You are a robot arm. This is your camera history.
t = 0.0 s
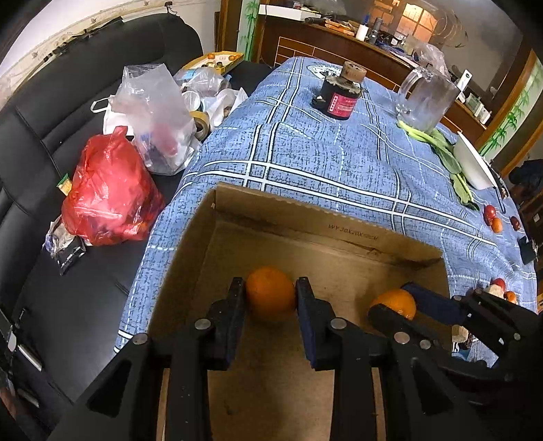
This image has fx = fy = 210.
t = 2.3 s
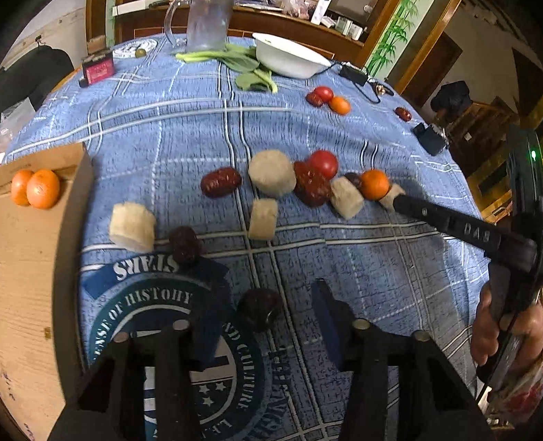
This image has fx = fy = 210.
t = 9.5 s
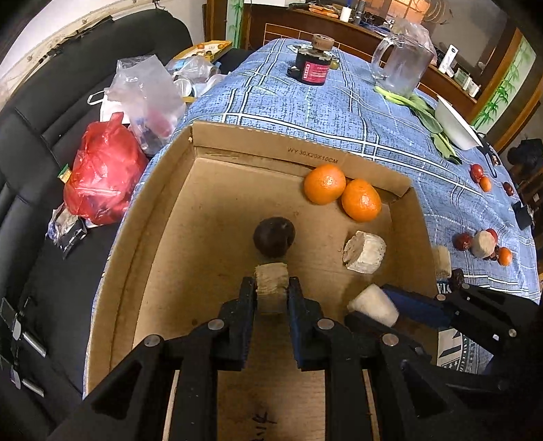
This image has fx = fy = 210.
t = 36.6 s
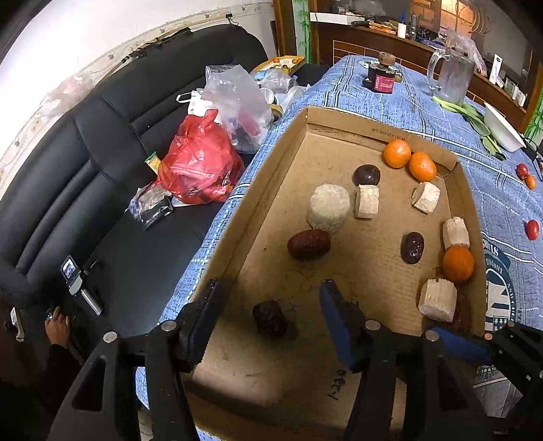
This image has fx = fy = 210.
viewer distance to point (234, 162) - 60.2 cm
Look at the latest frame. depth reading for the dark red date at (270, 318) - 12.0 cm
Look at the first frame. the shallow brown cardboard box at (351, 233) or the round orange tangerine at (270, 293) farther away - the shallow brown cardboard box
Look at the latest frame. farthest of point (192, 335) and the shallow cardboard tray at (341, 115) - the shallow cardboard tray at (341, 115)
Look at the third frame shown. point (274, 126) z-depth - 20.2 cm
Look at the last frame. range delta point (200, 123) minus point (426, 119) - 29.9 cm
